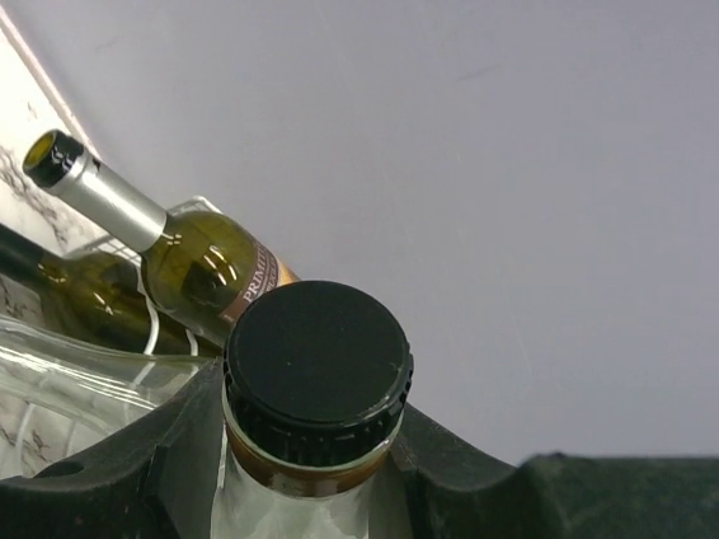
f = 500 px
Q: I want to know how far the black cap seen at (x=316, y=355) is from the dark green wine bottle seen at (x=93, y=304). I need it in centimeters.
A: Straight line: 29.4 centimeters.
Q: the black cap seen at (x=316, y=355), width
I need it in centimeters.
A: I'd say 3.2 centimeters.
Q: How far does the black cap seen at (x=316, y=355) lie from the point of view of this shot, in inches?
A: The black cap seen at (x=316, y=355) sits about 3.3 inches away.
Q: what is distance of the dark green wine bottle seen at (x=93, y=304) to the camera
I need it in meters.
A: 0.336 meters, roughly.
